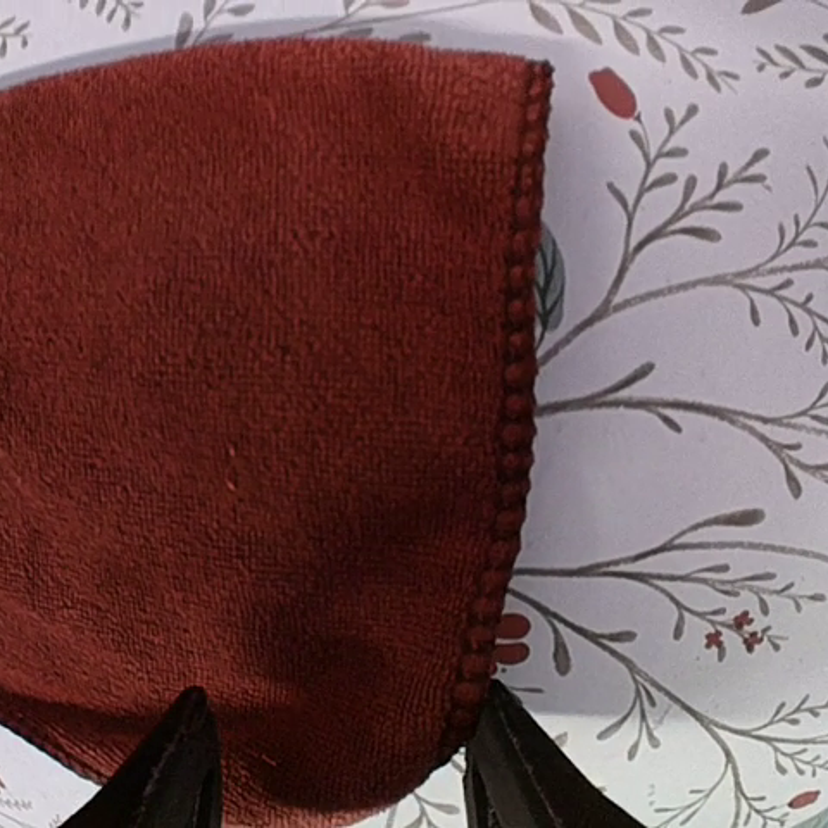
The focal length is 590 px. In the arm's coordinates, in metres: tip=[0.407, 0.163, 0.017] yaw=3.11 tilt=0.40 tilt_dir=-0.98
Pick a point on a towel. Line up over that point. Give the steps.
Towel: at (156, 340)
Going straight down, the gripper lands at: (343, 706)
Offset right in the image ≈ -0.031 m
Offset up in the image ≈ 0.064 m
Image right, in the arm's axes = (cos(yaw), sin(yaw)) = (cos(3.11), sin(3.11)) = (-1.000, 0.032)
Image up, in the arm's axes = (-sin(yaw), cos(yaw)) = (-0.032, -1.000)
Move = offset right × image right + offset up × image up = -0.031 × (-1.000, 0.032) + 0.064 × (-0.032, -1.000) = (0.029, -0.065) m
Goal = tip + move = (0.407, 0.163) + (0.029, -0.065) = (0.436, 0.098) m
Distance to move = √(0.029² + (-0.065)²) = 0.071 m
Lined up already (within 0.02 m)? 0.071 ≥ 0.02, so no
